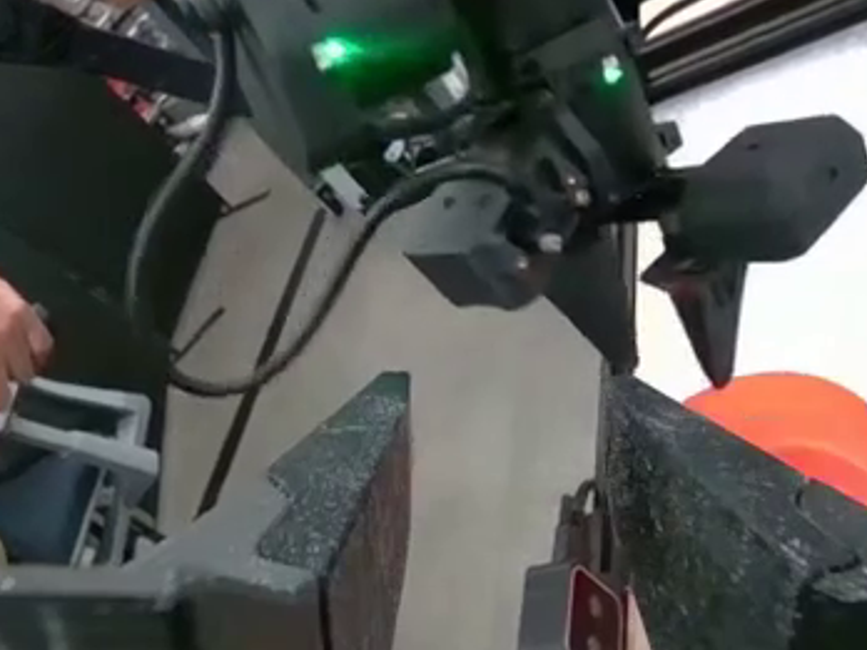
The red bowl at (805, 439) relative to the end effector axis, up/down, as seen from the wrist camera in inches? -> 5.7 inches down
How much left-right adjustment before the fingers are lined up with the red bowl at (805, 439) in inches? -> 6.2 inches right
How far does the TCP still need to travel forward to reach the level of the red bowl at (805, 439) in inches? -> 8.8 inches
